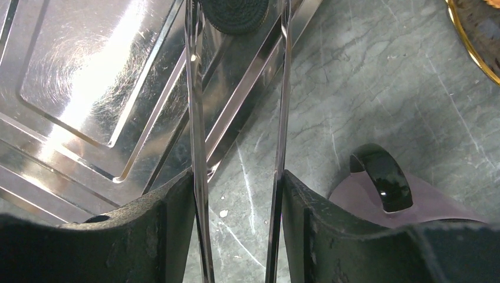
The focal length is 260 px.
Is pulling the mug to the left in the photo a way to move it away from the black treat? No
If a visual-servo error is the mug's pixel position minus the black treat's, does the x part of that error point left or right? Right
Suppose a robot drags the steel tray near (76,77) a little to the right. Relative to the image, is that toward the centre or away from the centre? Toward the centre
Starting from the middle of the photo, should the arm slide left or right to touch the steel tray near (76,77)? Left
